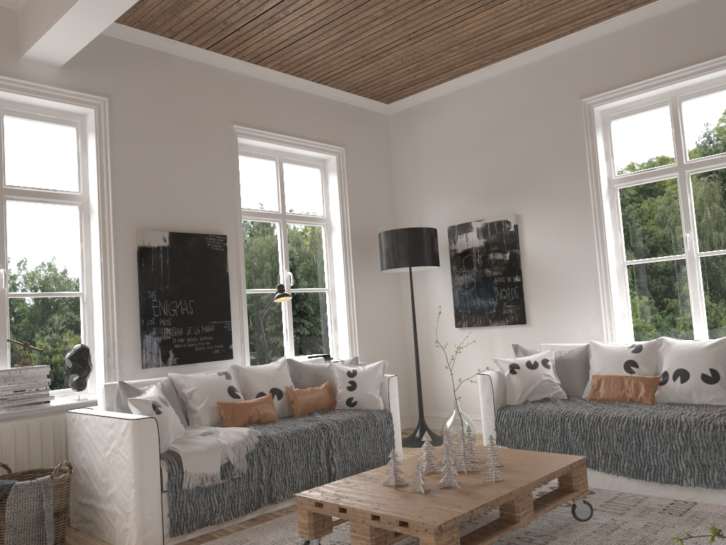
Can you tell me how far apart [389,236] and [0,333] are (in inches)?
112

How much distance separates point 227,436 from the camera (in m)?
3.41

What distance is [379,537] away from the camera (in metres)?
2.43

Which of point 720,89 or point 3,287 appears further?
point 720,89

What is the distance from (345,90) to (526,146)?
1.68 meters

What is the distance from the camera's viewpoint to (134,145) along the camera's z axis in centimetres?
422

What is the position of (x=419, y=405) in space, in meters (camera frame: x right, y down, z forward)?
(0.47, 1.10, 5.22)

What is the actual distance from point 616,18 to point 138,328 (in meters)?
4.00

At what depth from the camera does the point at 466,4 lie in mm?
4222

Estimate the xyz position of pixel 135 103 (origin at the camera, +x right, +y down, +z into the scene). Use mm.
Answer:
(-1539, -1146, 4260)

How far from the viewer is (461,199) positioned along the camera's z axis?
18.3ft

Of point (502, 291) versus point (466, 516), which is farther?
point (502, 291)

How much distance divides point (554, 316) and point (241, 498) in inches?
111

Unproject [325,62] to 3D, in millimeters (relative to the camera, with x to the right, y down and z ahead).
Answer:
(-301, -1668, 4990)

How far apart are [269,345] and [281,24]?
8.00 feet

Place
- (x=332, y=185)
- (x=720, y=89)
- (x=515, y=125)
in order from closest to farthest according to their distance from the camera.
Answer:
1. (x=720, y=89)
2. (x=515, y=125)
3. (x=332, y=185)

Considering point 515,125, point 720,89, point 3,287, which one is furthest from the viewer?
point 515,125

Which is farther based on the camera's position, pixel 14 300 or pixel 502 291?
pixel 502 291

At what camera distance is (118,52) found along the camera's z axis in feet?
13.8

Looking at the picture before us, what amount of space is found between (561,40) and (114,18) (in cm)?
327

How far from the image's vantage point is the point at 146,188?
13.9 ft

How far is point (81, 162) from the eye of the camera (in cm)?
413

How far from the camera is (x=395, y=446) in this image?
430 centimetres
